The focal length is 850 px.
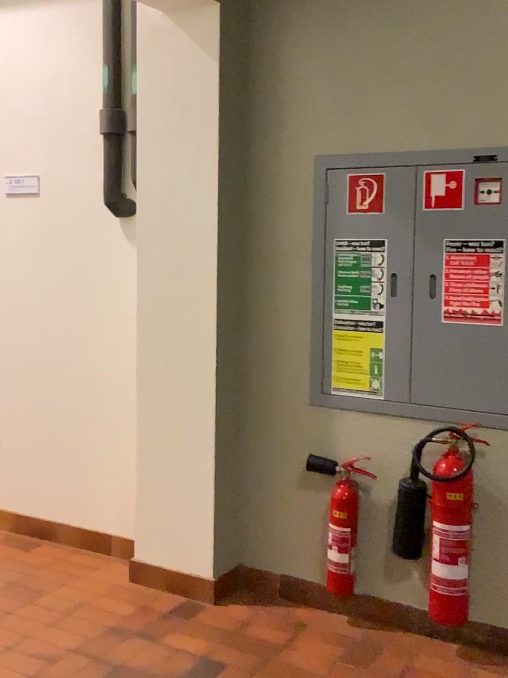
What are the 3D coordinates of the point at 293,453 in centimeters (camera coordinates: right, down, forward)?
(15, 45, 339)

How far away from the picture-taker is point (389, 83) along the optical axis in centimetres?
305

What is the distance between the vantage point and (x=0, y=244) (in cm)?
411

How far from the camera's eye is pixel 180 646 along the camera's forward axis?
9.88 ft

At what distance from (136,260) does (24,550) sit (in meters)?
1.43

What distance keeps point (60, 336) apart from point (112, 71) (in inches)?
49.1

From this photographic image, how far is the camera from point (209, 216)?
324cm

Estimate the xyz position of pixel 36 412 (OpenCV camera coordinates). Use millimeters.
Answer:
(-1038, 353, 4065)

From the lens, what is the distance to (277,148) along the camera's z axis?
329 cm

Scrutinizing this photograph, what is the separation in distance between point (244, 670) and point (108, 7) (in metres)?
2.49

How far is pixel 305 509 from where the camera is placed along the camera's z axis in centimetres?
339

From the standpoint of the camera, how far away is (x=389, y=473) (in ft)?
10.5

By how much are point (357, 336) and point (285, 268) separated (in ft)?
1.29

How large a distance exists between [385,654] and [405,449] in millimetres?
700

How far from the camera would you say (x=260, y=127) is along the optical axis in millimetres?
3323

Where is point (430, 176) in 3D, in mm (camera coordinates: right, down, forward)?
(622, -576, 3009)

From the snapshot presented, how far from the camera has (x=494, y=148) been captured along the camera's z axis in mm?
2888

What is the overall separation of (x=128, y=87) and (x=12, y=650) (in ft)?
7.02
